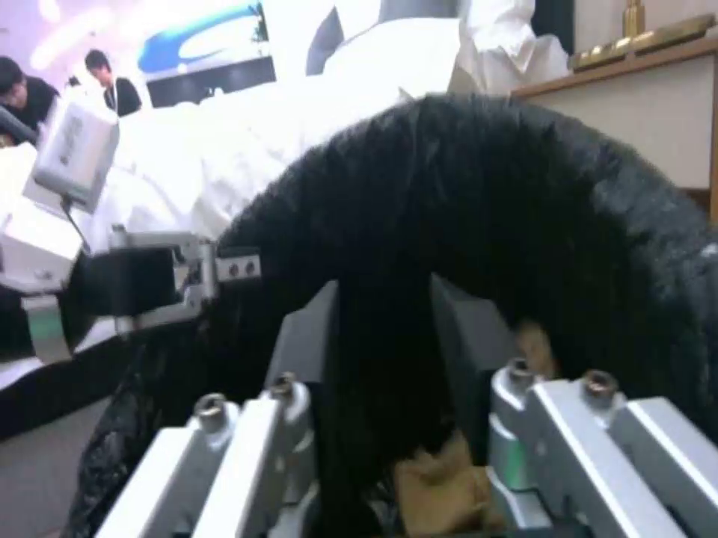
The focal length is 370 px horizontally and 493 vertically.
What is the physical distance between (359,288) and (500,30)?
945 mm

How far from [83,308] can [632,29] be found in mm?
936

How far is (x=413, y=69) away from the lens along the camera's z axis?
0.759m

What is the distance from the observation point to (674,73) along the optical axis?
55.9cm

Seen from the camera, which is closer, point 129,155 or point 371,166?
point 371,166

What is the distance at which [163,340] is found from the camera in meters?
0.227

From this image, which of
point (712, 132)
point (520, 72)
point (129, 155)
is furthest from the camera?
point (520, 72)

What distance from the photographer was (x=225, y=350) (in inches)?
9.68

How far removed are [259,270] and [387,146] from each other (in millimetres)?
101

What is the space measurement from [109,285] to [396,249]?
16.3 cm

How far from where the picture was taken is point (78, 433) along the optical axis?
697 millimetres

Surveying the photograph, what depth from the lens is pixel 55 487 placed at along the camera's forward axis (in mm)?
705

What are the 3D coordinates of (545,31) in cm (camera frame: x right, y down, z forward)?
(52.5, -49.3, 102.7)

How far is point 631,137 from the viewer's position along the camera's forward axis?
639mm

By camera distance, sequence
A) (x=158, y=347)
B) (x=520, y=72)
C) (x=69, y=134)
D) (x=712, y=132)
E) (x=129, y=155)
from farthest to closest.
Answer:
(x=520, y=72)
(x=129, y=155)
(x=712, y=132)
(x=158, y=347)
(x=69, y=134)

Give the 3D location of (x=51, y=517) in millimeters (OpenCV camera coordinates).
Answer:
(-597, 368, 709)

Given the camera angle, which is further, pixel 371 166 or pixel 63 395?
pixel 63 395

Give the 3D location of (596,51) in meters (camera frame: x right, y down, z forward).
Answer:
(0.454, -0.307, 0.697)

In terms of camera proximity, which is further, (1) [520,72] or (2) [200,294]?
(1) [520,72]

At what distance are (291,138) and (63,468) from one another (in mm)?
649

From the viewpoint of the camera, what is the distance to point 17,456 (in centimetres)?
67.2

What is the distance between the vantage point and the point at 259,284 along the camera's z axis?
244mm
